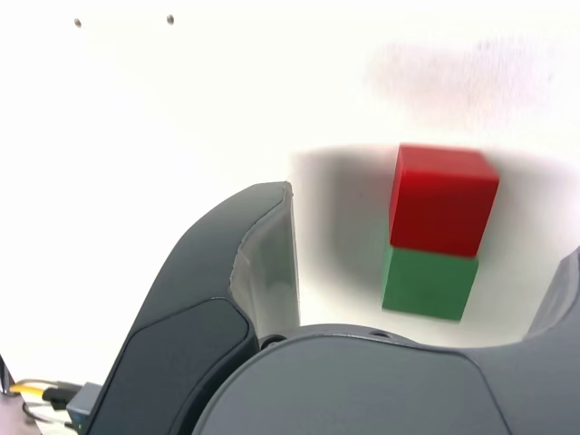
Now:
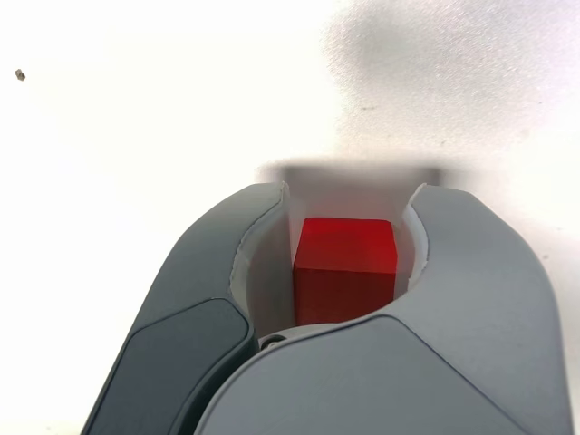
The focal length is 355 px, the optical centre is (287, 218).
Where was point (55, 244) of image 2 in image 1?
[169, 180]
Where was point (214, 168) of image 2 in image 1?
[332, 103]
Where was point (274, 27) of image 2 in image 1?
out of view
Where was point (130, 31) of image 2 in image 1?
out of view
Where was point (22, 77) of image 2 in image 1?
[172, 21]
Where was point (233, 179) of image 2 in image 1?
[348, 114]
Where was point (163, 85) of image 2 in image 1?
[298, 26]
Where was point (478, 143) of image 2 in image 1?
out of view
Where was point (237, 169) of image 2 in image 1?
[354, 105]
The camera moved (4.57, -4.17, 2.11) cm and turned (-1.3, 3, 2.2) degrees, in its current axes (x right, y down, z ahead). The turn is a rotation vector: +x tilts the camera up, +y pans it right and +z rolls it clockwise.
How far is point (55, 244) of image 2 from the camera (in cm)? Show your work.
Match in image 1: (169, 180)
Lens distortion: small
Corrected for the turn = (169, 180) rotated by (1.3, -3, -2.2) degrees = (146, 176)
Disparity in x = 146 - 55 = 91 px
Pixels from centre = 146 - 287 = -141 px
Depth = (focal length * move right - pixels from centre * move ahead) / disparity = (355 * 4.57 - (-141) * 2.11) / 91 = (1622.35 - (-297.51)) / 91 = 1919.86 / 91 = 21.1 cm
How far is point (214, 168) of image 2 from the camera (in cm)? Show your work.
Match in image 1: (332, 103)
Lens distortion: small
Corrected for the turn = (332, 103) rotated by (1.3, -3, -2.2) degrees = (309, 93)
Disparity in x = 309 - 214 = 95 px
Pixels from centre = 309 - 287 = 22 px
Depth = (focal length * move right - pixels from centre * move ahead) / disparity = (355 * 4.57 - 22 * 2.11) / 95 = (1622.35 - 46.42) / 95 = 1575.93 / 95 = 16.6 cm
